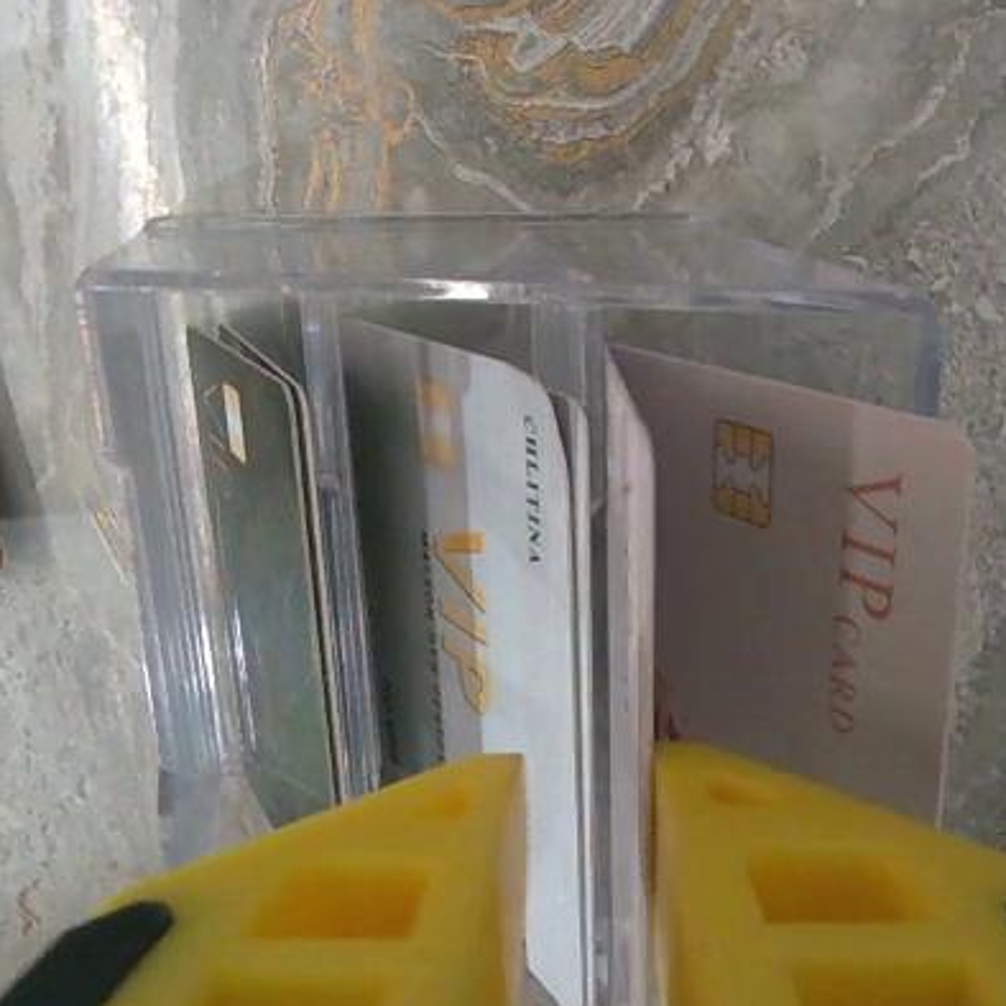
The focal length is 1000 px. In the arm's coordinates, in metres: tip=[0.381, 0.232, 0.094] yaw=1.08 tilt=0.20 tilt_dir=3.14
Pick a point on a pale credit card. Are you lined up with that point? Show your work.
Pale credit card: at (813, 509)
Where the gripper would land: (594, 690)
Error right in the picture ≈ 0.024 m
Error up in the picture ≈ 0.019 m
Picture right, in the arm's axes = (cos(yaw), sin(yaw)) = (cos(1.08), sin(1.08)) = (0.471, 0.882)
Picture up, in the arm's axes = (-sin(yaw), cos(yaw)) = (-0.882, 0.471)
Move = error right × picture right + error up × picture up = 0.024 × (0.471, 0.882) + 0.019 × (-0.882, 0.471) = (-0.005, 0.030) m
New position = tip + move = (0.381, 0.232) + (-0.005, 0.030) = (0.376, 0.262) m
Distance to move = √((-0.005)² + 0.030²) = 0.030 m
Lined up (within 0.02 m)? 0.030 ≥ 0.02, so no
